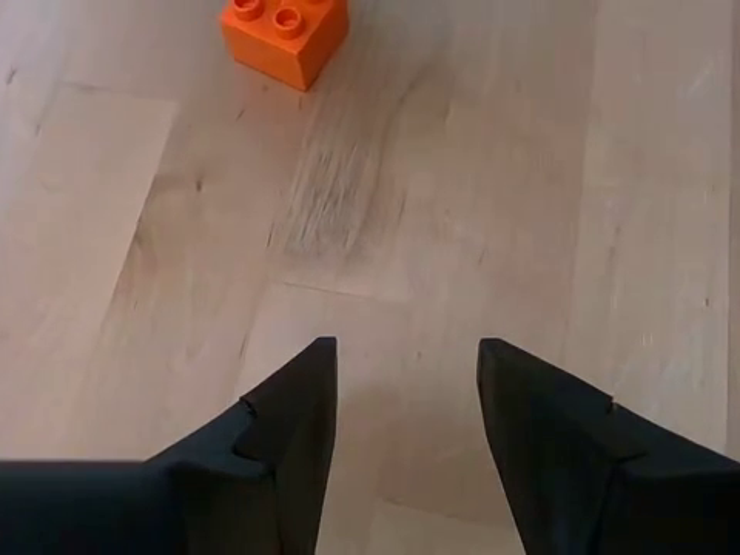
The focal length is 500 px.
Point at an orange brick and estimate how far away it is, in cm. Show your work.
Location: (284, 33)
Edges: (227, 45), (338, 45)
Span in the image = 338 − 227 = 111 px
Real span ≈ 3.8 cm
Distance from the camera = focal length × real span ÷ span in the image = 500 × 3.8 ÷ 111 = 17.1 cm
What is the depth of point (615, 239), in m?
0.156
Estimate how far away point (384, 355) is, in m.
0.149
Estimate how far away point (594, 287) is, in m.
0.152
